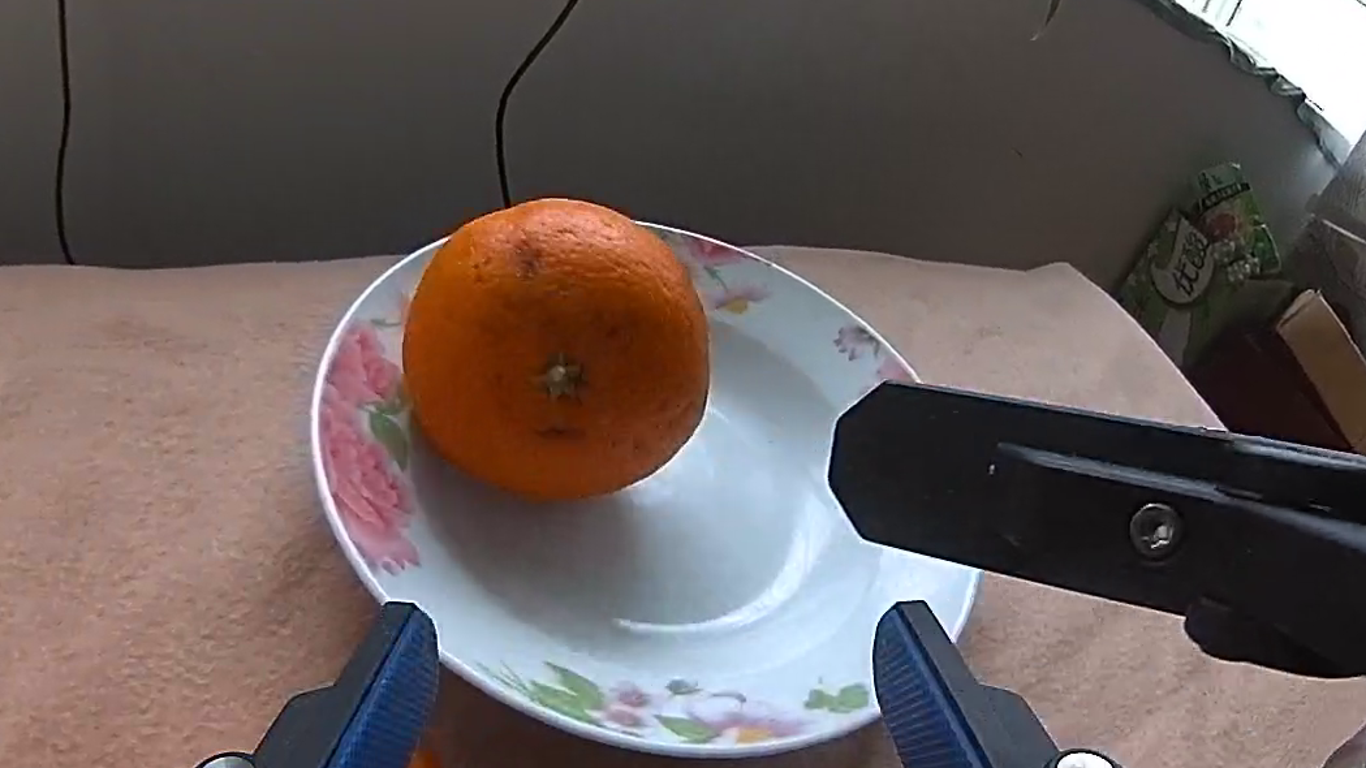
Operator: How wide does the hand have to open to take the large orange at (559,349)?
Robot: 7 cm
Operator: If I'm looking through this camera, how far away is the pink cloth at (20,479)?
Robot: 16 cm
Operator: Identify whichever of the large orange at (559,349) and the white floral plate at (778,596) lies farther from the camera.
Robot: The white floral plate
